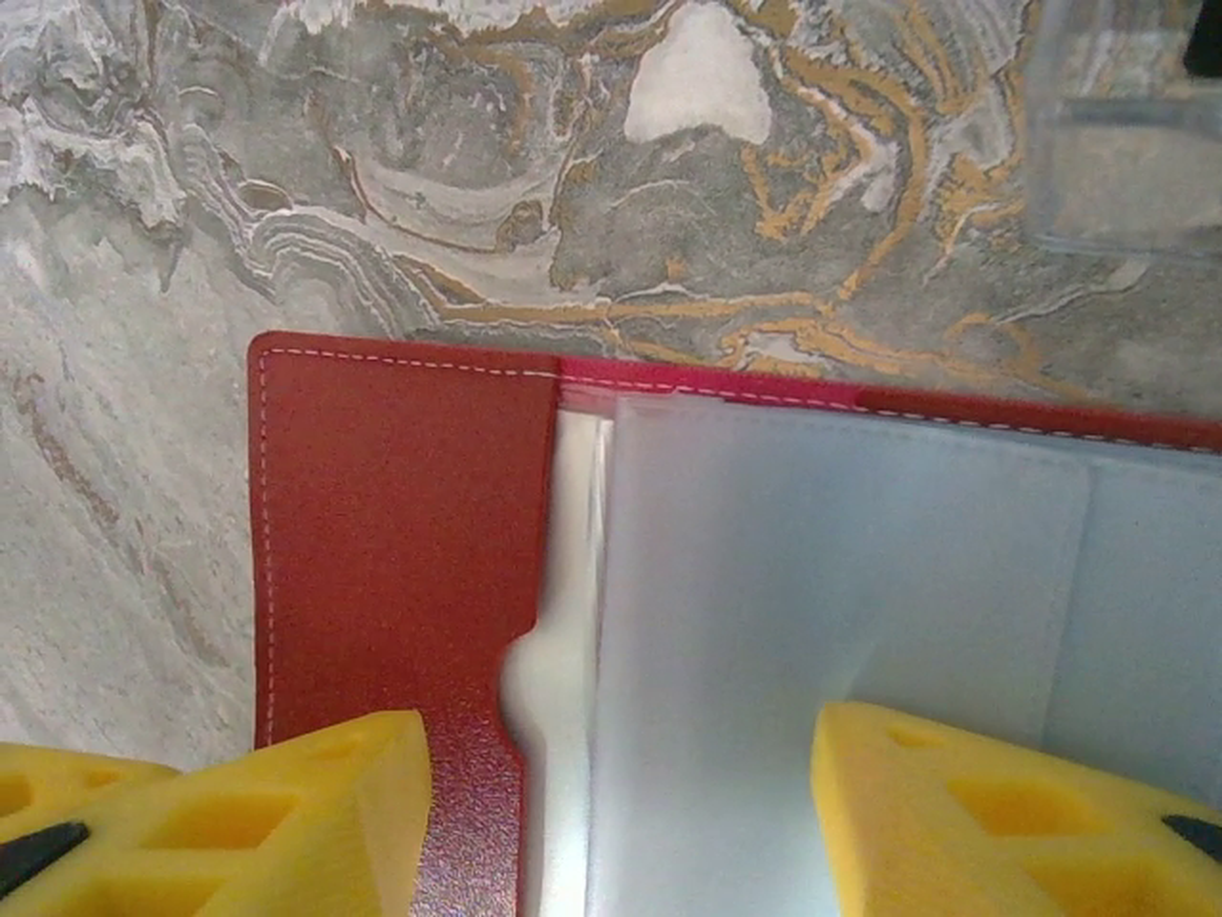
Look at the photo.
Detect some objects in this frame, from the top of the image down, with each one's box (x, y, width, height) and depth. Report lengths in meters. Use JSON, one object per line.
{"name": "clear plastic container", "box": [1025, 0, 197, 260], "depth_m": 0.075}
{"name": "red leather wallet", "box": [248, 332, 974, 583], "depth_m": 0.121}

